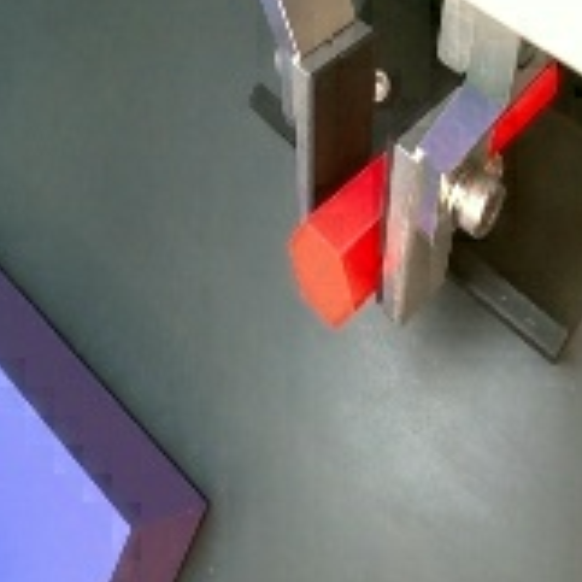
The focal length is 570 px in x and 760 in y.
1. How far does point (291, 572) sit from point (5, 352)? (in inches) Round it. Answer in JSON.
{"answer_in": 6}
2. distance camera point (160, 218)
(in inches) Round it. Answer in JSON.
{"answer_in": 11}
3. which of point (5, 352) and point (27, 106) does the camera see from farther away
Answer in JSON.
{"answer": "point (27, 106)"}
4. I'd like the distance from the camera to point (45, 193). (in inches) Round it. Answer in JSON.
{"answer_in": 12}
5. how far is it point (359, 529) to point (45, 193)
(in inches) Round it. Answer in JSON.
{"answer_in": 8}
